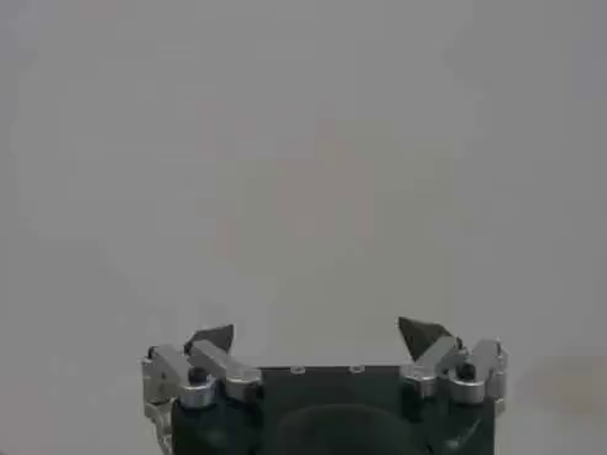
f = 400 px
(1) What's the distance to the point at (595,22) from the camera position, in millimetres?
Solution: 386 mm
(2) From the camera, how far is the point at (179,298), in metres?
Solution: 0.436 m
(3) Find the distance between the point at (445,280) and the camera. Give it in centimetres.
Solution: 43.7 cm
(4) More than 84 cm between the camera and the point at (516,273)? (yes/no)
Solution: no
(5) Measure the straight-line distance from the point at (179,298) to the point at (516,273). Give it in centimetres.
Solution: 36.4 cm
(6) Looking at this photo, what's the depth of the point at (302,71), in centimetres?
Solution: 41.8 cm
